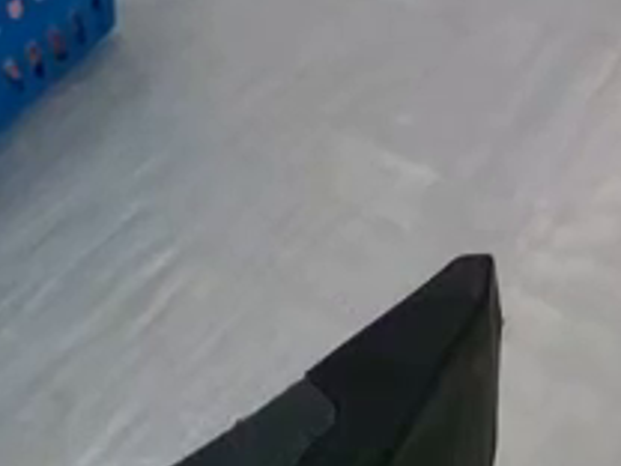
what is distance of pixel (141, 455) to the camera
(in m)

0.211 m

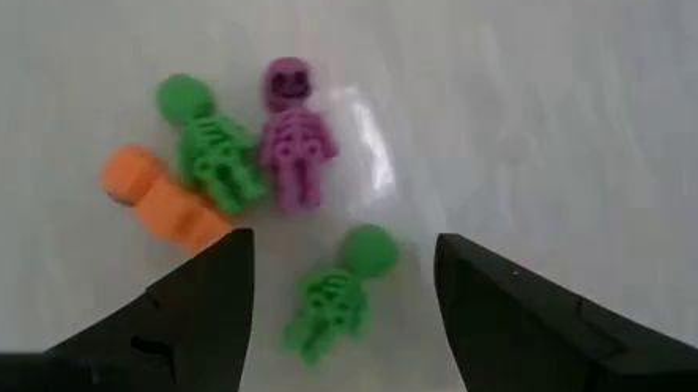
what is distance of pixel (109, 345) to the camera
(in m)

0.059 m

